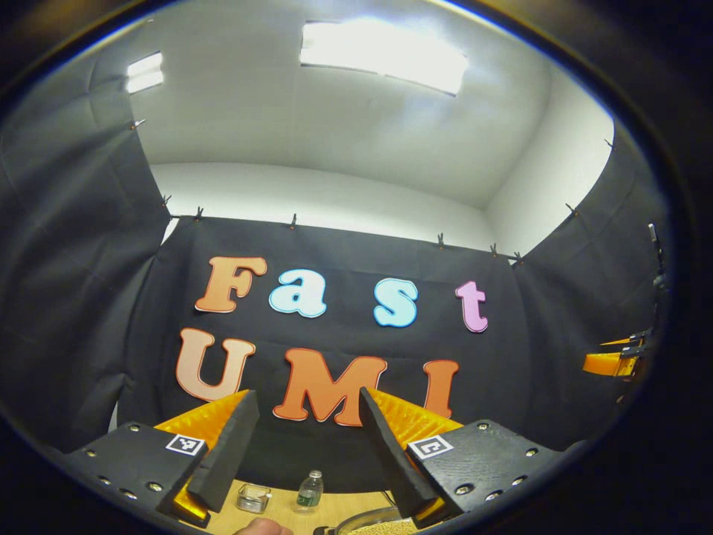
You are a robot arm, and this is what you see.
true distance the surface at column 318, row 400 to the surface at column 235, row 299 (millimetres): 410
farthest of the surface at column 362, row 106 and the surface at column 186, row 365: surface at column 362, row 106
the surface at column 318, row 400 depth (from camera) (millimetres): 552
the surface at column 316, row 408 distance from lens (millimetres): 544
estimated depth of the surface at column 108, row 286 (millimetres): 429
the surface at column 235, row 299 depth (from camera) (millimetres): 614
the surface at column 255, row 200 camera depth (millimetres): 1411
